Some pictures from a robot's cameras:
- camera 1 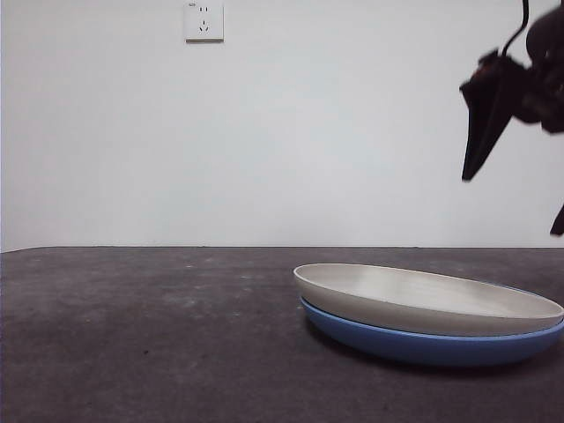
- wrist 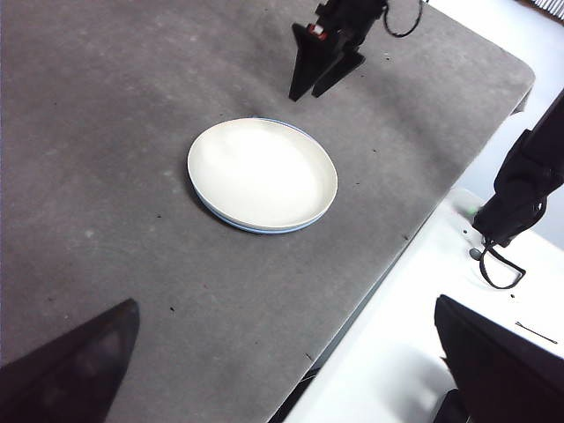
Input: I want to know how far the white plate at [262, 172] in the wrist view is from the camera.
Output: The scene depth at the white plate at [262, 172] in the wrist view is 560 mm.
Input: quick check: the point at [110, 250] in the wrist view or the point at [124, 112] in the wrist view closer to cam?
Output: Measured from the camera, the closer of the point at [110, 250] in the wrist view and the point at [124, 112] in the wrist view is the point at [110, 250] in the wrist view.
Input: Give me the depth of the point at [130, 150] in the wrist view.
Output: In camera coordinates, the point at [130, 150] in the wrist view has a depth of 548 mm.
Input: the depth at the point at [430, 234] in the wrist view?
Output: The z-distance from the camera to the point at [430, 234] in the wrist view is 571 mm.
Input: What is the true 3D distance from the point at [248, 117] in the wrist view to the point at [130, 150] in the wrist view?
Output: The estimated distance from the point at [130, 150] in the wrist view to the point at [248, 117] in the wrist view is 187 mm.
